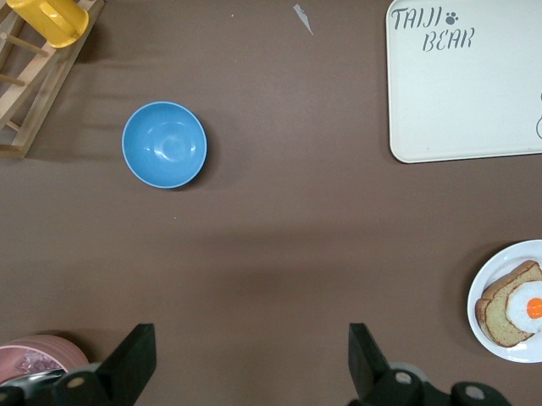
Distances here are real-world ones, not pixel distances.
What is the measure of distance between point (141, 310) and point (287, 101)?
46.1 centimetres

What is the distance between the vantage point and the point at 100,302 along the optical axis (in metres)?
0.606

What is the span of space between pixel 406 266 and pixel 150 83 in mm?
546

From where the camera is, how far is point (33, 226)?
0.589 meters

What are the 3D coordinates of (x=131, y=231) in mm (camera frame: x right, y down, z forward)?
(-254, 44, 585)

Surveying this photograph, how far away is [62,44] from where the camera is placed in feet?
1.581

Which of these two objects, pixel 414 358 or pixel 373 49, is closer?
pixel 373 49

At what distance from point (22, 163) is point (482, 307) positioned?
0.835 meters

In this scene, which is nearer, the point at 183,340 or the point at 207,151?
the point at 207,151

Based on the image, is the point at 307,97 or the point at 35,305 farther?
the point at 35,305

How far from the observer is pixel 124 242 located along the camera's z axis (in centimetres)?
58.9

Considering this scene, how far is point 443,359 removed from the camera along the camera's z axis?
1.984 ft

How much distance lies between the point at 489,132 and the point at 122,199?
0.640 metres

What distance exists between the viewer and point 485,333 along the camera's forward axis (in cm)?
56.5

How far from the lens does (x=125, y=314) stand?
60.7cm

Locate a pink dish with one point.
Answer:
[38,353]

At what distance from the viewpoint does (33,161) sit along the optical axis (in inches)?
22.55

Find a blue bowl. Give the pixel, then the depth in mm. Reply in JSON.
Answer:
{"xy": [164, 145], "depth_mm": 555}

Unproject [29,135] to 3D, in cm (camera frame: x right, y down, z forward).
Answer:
(-41.5, -12.1, 55.2)
